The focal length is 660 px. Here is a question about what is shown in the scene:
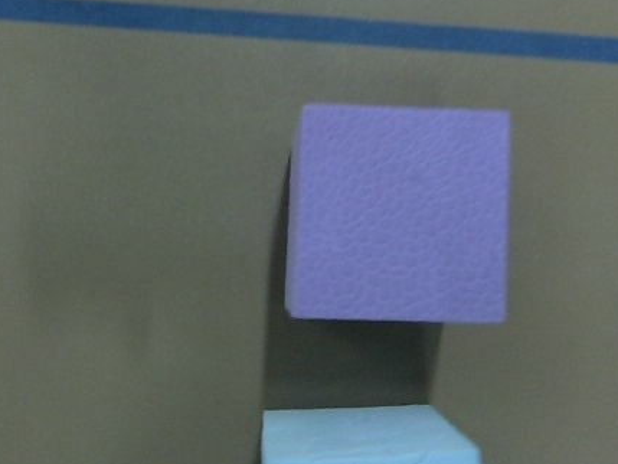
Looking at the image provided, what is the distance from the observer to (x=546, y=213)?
10.20 inches

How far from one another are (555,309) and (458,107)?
0.277 feet

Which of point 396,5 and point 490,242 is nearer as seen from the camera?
point 490,242

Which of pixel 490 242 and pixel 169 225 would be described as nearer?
pixel 490 242

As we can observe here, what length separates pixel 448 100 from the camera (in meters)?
0.257

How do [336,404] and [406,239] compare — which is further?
[336,404]

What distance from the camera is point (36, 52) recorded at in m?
0.243

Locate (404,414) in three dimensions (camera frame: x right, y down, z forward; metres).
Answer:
(0.033, 0.064, 0.239)

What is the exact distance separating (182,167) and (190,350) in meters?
0.068

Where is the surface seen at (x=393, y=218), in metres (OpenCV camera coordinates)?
(0.024, -0.004, 0.192)

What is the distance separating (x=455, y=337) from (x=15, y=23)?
204 millimetres

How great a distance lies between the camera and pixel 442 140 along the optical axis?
0.634ft

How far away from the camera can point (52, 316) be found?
0.241m

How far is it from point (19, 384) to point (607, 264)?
0.224 metres

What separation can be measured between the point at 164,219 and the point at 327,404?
0.298 feet

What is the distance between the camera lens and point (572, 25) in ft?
0.859

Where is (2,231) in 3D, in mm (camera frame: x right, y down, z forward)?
(-114, 0, 240)

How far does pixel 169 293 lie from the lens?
0.804ft

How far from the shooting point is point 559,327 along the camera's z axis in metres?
0.258

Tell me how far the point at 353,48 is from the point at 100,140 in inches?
4.05

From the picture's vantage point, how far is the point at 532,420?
25.6cm
